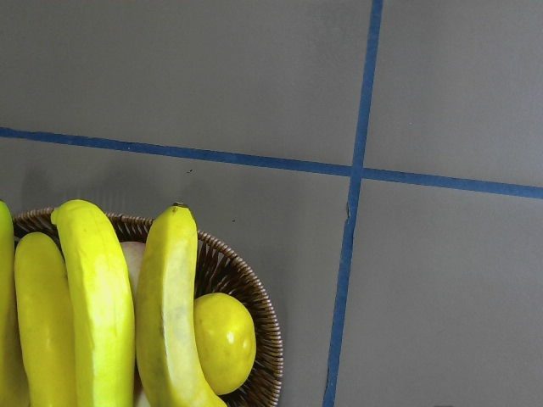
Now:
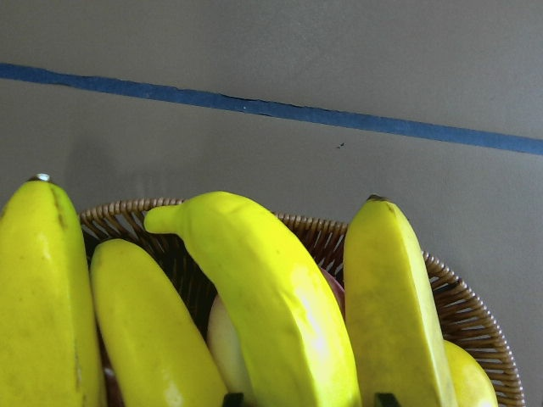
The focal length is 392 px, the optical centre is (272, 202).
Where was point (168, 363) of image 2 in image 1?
[41, 296]
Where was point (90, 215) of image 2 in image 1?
[19, 218]
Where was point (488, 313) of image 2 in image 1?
[255, 277]
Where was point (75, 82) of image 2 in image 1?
[28, 136]
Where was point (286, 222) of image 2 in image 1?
[130, 220]
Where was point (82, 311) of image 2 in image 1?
[1, 268]
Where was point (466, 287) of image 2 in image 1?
[241, 260]
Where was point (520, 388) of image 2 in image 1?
[276, 328]
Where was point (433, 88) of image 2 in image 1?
[251, 131]
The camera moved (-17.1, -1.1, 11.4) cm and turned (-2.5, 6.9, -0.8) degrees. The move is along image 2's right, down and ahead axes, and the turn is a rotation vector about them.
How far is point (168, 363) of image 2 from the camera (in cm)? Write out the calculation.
Match in image 1: (41, 296)
Lens distortion: small
With the camera's turn undone = (41, 296) rotated by (2.5, -6.9, 0.8) degrees = (-26, 281)
Parallax in x = -26 - 168 = -194 px
Pixels from centre = -26 - 272 = -298 px
Depth = (focal length · move right - pixels from centre · move ahead) / parallax = (392 · (-17.1) - (-298) · 11.4) / (-194) = (-6703.2 - (-3397.2)) / (-194) = -3306 / (-194) = 17.0 cm
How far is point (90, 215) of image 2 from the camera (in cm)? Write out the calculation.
Match in image 1: (19, 218)
Lens distortion: small
With the camera's turn undone = (19, 218) rotated by (2.5, -6.9, 0.8) degrees = (-54, 197)
Parallax in x = -54 - 90 = -144 px
Pixels from centre = -54 - 272 = -326 px
Depth = (focal length · move right - pixels from centre · move ahead) / parallax = (392 · (-17.1) - (-326) · 11.4) / (-144) = (-6703.2 - (-3716.4)) / (-144) = -2986.8 / (-144) = 20.7 cm
